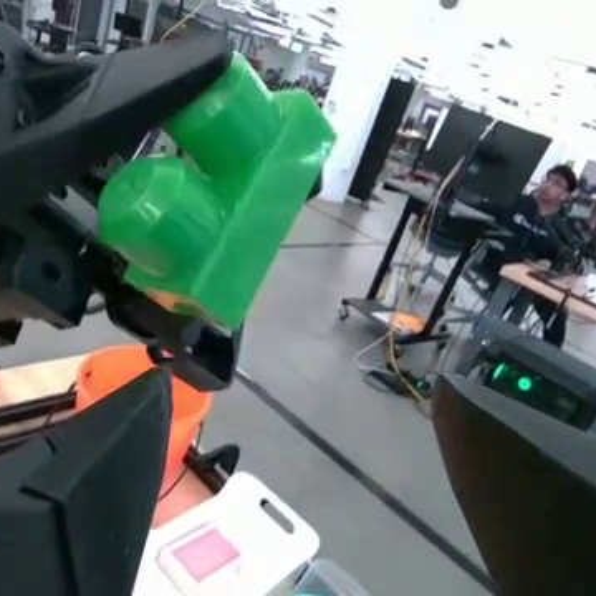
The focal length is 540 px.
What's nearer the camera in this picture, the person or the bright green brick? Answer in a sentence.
Weighing the person against the bright green brick for camera distance, the nearer is the bright green brick.
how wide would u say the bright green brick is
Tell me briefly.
The width of the bright green brick is 0.04 metres.
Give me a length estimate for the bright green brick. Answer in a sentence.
Measured end to end, the bright green brick is approximately 0.06 metres.
